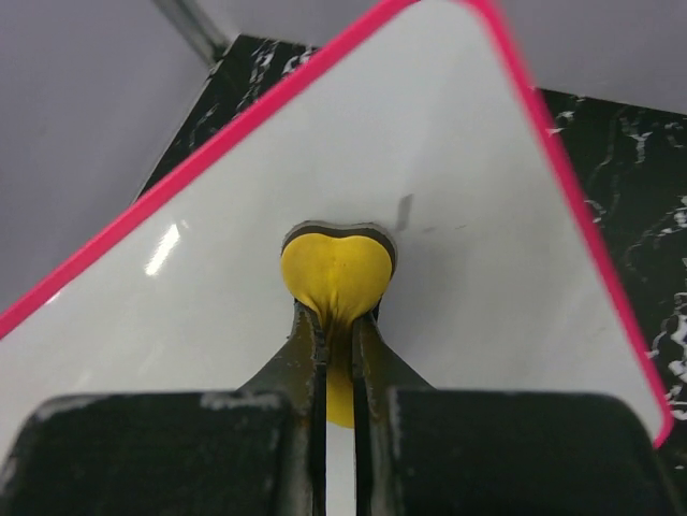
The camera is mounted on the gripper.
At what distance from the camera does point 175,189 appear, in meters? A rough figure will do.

approx. 0.13 m

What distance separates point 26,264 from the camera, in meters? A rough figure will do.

approx. 0.46 m

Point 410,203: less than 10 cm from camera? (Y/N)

N

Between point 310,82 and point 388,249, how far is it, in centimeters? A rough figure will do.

approx. 6 cm

